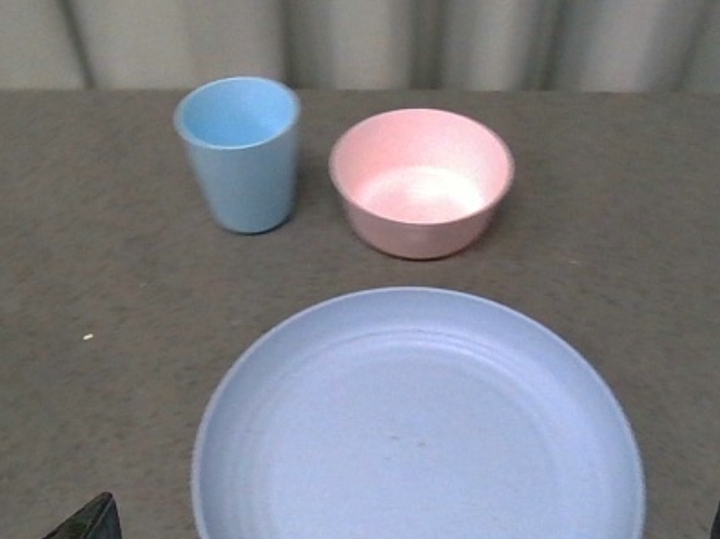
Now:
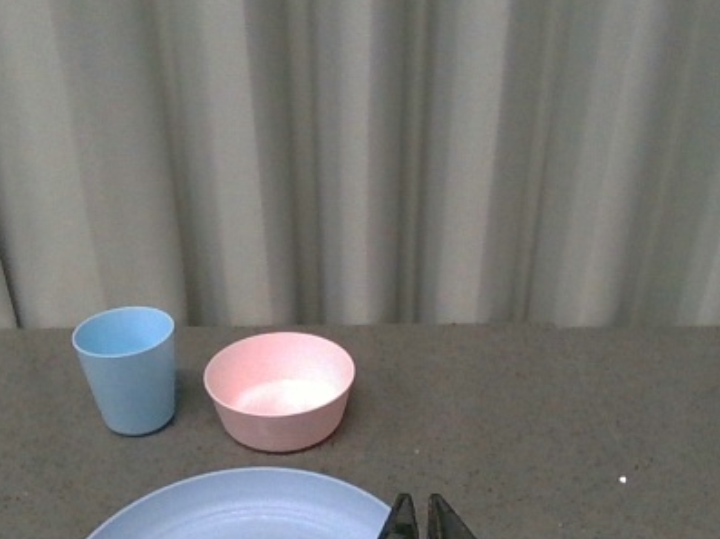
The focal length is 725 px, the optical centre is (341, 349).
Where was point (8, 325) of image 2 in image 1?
[78, 85]
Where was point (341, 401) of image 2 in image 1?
[494, 204]
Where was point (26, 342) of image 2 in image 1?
[103, 107]
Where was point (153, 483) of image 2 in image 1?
[280, 294]
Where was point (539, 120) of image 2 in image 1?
out of view
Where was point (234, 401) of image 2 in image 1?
[363, 194]
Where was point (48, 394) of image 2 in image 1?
[142, 178]
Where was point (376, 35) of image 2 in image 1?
out of view
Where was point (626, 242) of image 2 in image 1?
out of view
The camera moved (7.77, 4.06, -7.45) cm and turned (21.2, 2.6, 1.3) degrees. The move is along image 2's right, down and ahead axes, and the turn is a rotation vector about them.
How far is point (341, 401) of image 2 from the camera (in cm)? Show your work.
In image 1: (494, 204)
Lens distortion: small
Without the rotation = (494, 204) rotated by (-21.2, -2.6, -1.3) degrees = (459, 472)
Shift in x = 459 - 341 = 118 px
Pixels from centre = 459 - 341 = 118 px
Depth = (focal length * move right - pixels from centre * move ahead) / shift = (725 * 7.77 - 118 * (-7.45)) / 118 = (5633.25 - (-879.1)) / 118 = 6512.35 / 118 = 55.2 cm
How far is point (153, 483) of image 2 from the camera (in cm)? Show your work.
In image 1: (280, 294)
Lens distortion: small
Without the rotation = (280, 294) rotated by (-21.2, -2.6, -1.3) degrees = (245, 571)
Shift in x = 245 - 153 = 92 px
Pixels from centre = 245 - 341 = -96 px
Depth = (focal length * move right - pixels from centre * move ahead) / shift = (725 * 7.77 - (-96) * (-7.45)) / 92 = (5633.25 - 715.2) / 92 = 4918.05 / 92 = 53.5 cm
